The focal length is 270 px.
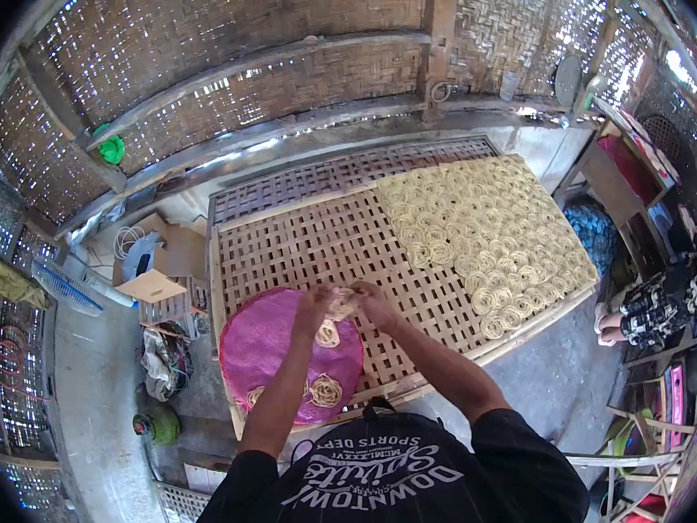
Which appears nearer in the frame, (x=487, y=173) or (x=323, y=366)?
(x=323, y=366)

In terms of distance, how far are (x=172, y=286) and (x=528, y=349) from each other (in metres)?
1.762

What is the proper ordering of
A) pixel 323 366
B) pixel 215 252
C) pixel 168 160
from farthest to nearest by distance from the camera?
1. pixel 168 160
2. pixel 215 252
3. pixel 323 366

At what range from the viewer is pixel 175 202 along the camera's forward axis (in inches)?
35.28

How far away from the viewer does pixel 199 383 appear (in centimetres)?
120.9

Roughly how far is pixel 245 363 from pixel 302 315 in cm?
24.9

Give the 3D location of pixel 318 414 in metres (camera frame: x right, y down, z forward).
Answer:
(-0.070, 0.350, 0.540)

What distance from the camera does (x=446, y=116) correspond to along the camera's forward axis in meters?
0.961

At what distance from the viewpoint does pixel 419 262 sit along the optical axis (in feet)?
2.319

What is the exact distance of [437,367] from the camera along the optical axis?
0.409 meters

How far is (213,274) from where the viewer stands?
0.717 metres

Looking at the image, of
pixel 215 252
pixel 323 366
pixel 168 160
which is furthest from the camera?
pixel 168 160

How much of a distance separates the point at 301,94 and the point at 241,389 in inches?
36.49

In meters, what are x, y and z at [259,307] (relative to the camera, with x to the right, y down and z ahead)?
(-0.230, 0.119, 0.659)

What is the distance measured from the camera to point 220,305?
2.217 feet

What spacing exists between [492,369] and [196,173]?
1.643 m

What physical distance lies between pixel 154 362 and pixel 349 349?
1.223 metres

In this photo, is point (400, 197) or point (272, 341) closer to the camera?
point (272, 341)

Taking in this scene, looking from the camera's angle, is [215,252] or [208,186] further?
[208,186]

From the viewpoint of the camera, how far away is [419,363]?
17.69 inches

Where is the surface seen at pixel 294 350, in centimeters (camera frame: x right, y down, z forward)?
(-9.8, 16.1, 46.0)

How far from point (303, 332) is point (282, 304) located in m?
0.203

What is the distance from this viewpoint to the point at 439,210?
77.5cm
